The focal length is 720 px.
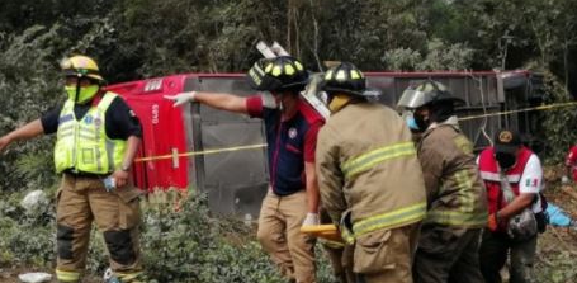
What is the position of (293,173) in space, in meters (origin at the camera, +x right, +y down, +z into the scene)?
(0.03, 0.20, 4.55)

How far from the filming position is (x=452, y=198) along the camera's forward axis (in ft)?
13.8

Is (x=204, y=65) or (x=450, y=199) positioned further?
(x=204, y=65)

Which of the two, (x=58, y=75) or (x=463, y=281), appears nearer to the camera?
(x=463, y=281)

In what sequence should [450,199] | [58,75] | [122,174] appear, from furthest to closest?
[58,75] > [122,174] > [450,199]

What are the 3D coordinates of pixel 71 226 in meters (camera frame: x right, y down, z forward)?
(-1.58, 0.62, 5.17)

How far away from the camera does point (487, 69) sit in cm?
1815

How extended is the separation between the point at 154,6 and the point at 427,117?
11.3 metres

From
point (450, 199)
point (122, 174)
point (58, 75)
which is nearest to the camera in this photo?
point (450, 199)

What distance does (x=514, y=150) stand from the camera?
16.3ft

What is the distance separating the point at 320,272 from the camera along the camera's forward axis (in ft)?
18.0

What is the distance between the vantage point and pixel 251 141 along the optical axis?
880cm

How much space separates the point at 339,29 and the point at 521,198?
36.2ft

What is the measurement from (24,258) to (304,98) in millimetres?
3283

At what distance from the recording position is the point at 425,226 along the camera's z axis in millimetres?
4257

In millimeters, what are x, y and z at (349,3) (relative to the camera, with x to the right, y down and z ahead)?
(1291, -2941, 15466)

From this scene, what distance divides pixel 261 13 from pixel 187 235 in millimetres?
8686

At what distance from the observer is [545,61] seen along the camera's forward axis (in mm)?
16888

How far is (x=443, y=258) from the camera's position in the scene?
4.21 meters

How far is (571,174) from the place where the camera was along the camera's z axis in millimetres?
10232

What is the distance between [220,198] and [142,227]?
1.88 metres

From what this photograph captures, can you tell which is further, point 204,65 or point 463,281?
point 204,65

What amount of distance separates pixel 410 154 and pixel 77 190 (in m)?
2.53
